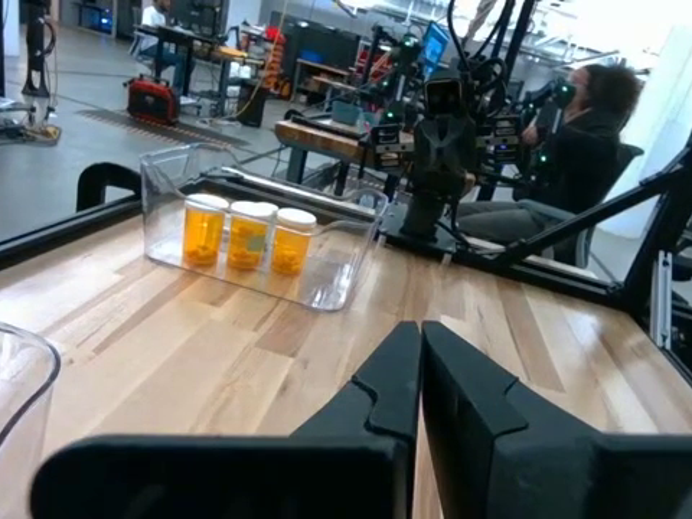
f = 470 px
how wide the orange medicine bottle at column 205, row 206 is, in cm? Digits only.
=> 3.9
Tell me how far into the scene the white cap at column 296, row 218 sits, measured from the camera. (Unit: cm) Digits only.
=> 53.7
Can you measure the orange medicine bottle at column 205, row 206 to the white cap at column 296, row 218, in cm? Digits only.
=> 9.9
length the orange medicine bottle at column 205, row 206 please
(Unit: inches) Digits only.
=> 3.1
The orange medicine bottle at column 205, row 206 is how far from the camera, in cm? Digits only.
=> 49.6
